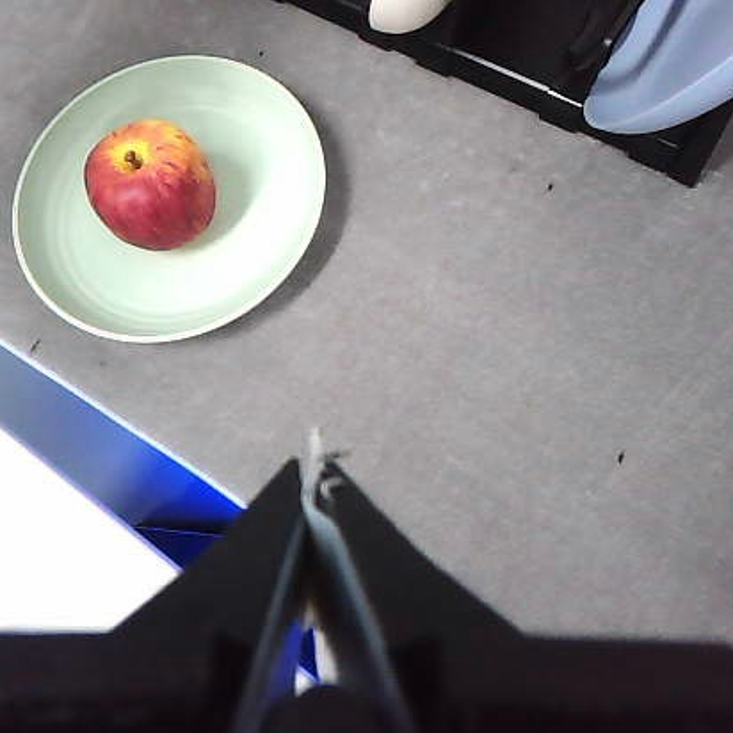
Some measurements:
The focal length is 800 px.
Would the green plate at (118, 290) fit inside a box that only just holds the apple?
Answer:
No
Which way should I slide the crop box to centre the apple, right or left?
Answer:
Left
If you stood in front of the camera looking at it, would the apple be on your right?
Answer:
Yes
